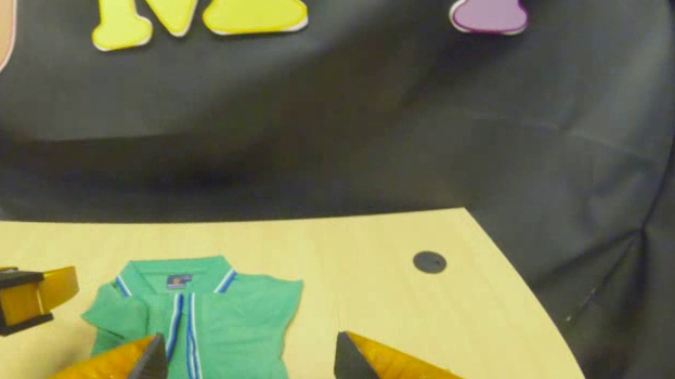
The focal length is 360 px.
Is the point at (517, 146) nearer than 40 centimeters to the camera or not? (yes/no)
No.
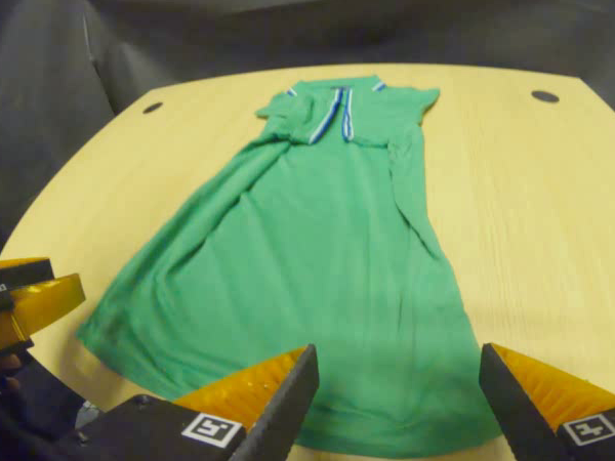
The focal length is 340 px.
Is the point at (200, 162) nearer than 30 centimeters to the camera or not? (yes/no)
No.
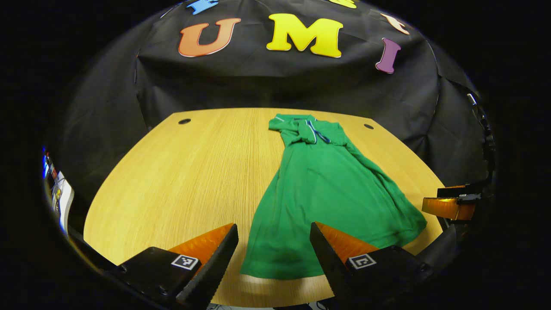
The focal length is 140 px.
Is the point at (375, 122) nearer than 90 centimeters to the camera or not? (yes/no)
Yes.
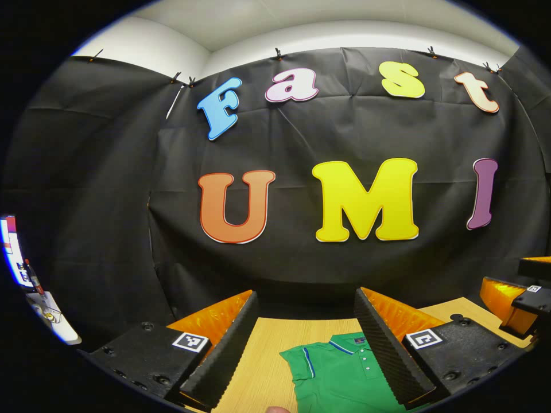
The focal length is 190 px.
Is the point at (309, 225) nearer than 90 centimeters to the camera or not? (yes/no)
Yes.
